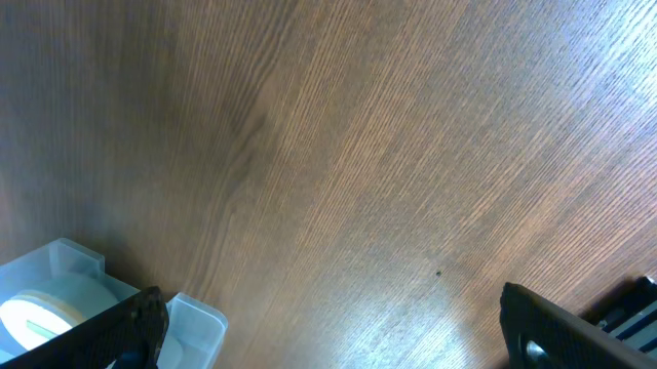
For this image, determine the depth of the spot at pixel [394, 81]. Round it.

Roughly 0.24 m.

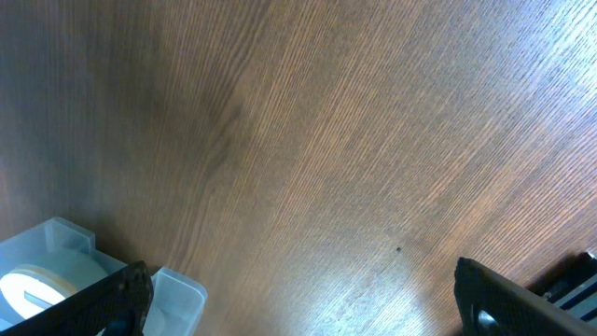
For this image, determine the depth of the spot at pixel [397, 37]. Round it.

Roughly 0.22 m.

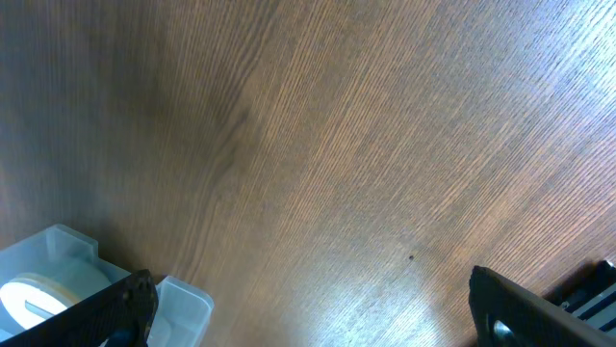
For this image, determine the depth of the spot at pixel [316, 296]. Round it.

Roughly 0.35 m.

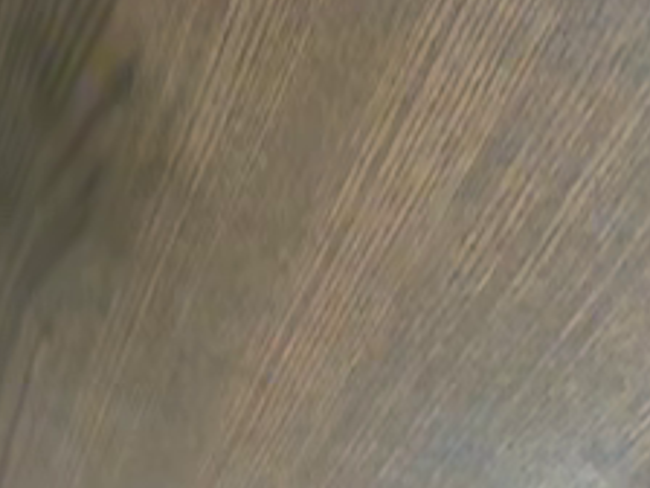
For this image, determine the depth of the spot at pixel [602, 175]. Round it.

Roughly 0.26 m.

